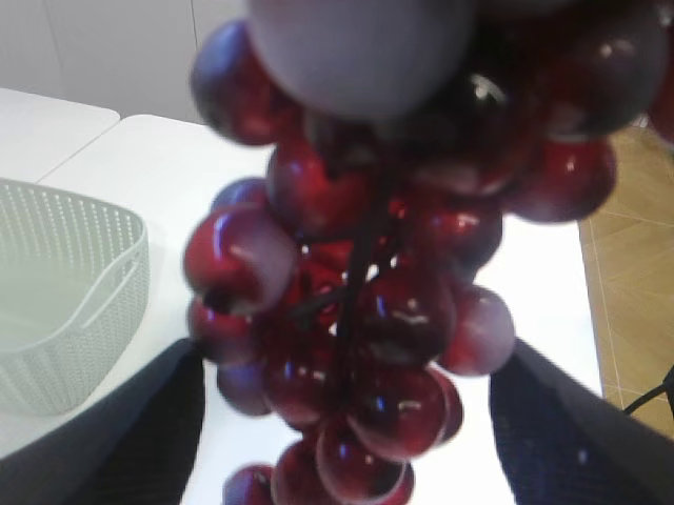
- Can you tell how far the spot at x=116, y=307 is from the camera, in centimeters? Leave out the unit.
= 36.8
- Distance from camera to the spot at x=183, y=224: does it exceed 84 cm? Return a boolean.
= False
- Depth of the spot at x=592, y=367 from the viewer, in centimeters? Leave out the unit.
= 43.5
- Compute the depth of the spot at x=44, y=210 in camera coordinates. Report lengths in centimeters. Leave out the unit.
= 43.3
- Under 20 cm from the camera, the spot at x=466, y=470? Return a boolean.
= False
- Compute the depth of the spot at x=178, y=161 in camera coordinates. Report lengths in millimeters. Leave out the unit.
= 635
